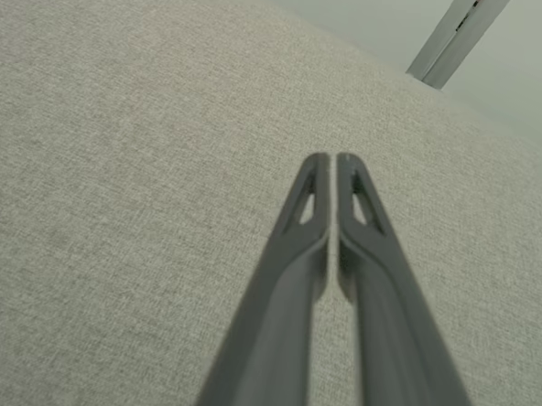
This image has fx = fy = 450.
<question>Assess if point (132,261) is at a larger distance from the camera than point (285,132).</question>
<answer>no</answer>
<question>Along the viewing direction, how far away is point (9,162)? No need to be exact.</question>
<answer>20 centimeters</answer>
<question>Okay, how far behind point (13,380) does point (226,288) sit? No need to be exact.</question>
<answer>4 centimeters</answer>
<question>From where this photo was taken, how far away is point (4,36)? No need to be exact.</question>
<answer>25 centimeters</answer>
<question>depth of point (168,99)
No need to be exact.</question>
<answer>26 centimeters</answer>
